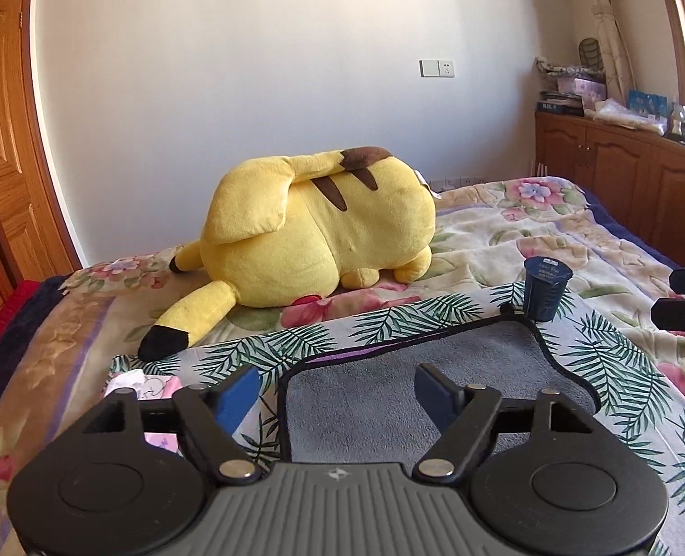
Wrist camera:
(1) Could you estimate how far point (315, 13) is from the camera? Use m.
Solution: 1.111 m
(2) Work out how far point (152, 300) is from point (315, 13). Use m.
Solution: 1.321 m
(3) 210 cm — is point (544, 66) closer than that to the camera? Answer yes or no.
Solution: yes
